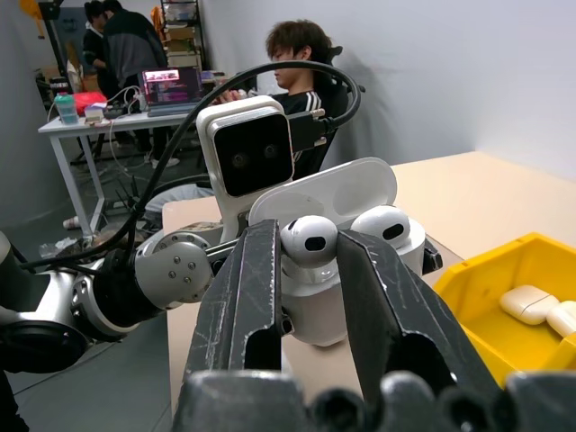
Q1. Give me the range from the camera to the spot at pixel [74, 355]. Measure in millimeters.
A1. Its depth is about 267 millimeters.

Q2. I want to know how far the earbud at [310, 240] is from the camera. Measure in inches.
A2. 3.9 inches or so.

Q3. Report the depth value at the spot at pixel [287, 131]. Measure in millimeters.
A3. Close to 188 millimeters.

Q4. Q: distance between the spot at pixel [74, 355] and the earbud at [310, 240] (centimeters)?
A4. Approximately 25.6 centimeters.

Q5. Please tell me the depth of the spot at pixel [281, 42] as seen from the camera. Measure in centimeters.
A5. About 126.3 centimeters from the camera.

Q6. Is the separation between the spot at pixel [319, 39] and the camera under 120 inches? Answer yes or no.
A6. Yes

